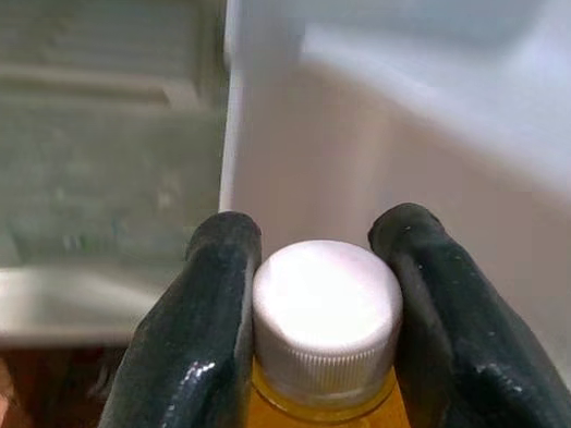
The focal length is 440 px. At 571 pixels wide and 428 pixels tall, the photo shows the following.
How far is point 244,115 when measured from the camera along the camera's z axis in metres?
0.166

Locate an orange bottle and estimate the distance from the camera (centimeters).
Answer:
(322, 427), 7.7 centimeters

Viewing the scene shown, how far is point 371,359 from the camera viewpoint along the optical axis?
0.234 feet

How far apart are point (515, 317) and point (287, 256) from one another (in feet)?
0.128

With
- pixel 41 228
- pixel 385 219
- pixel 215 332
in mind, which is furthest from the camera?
pixel 41 228

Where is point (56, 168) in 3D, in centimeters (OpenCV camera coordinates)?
(-22.6, -4.5, 42.9)

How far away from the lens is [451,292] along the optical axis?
66mm

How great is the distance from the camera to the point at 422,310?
6.9 centimetres

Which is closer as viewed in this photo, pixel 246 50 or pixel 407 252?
pixel 407 252

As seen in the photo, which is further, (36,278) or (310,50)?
(36,278)

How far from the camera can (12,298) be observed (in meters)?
0.472

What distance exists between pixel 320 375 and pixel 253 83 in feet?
0.372

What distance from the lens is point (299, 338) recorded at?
69 millimetres

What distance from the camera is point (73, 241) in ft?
1.642

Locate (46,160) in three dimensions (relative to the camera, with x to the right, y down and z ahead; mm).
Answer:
(-232, -52, 421)

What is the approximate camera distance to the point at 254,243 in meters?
0.084

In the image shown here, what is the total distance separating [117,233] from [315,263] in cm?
46.5

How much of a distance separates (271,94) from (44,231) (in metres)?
0.421
